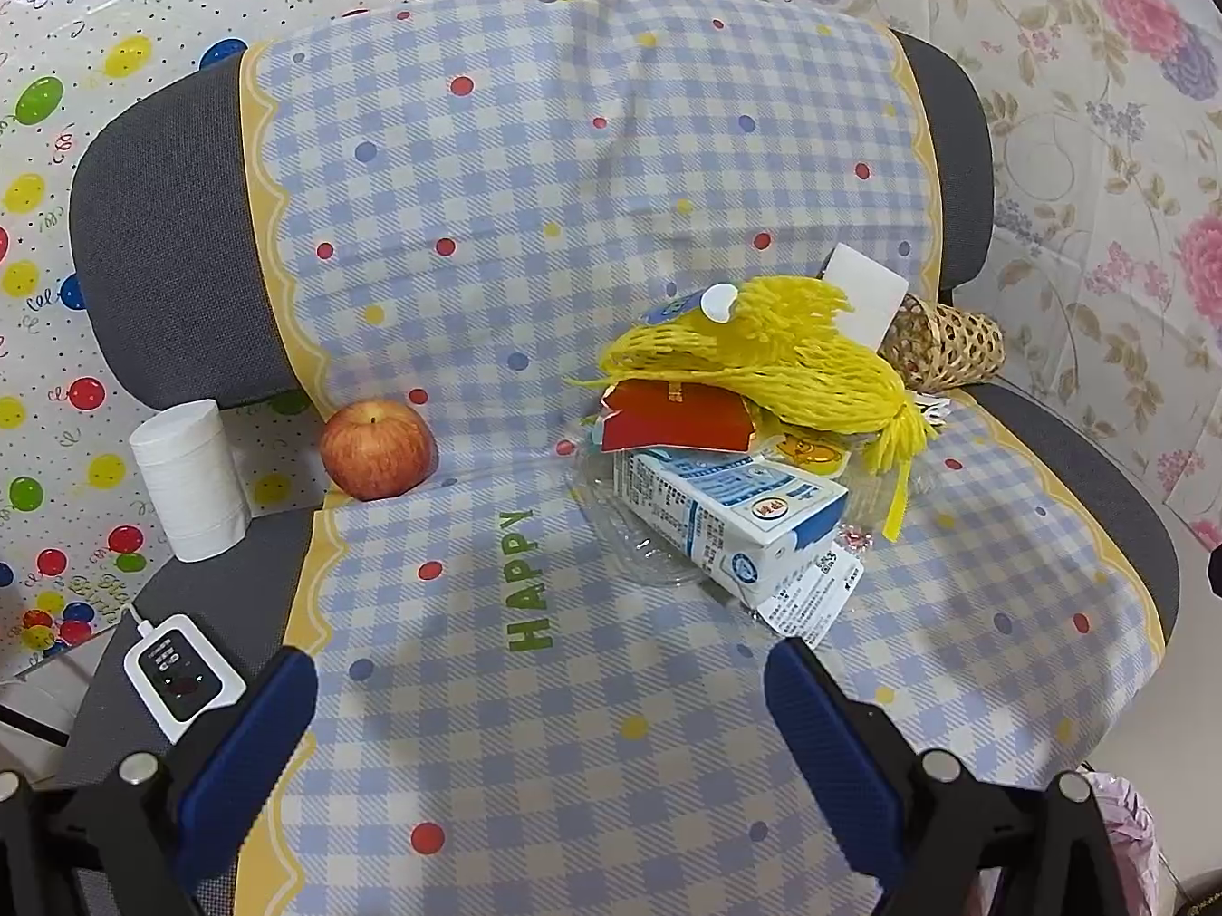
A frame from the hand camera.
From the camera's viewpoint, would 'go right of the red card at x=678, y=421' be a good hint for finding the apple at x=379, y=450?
No
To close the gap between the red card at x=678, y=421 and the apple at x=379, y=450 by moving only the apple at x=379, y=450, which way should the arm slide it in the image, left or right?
Right
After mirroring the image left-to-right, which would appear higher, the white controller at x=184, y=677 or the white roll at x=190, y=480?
The white roll
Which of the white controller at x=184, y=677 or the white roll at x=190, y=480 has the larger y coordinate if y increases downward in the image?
The white controller
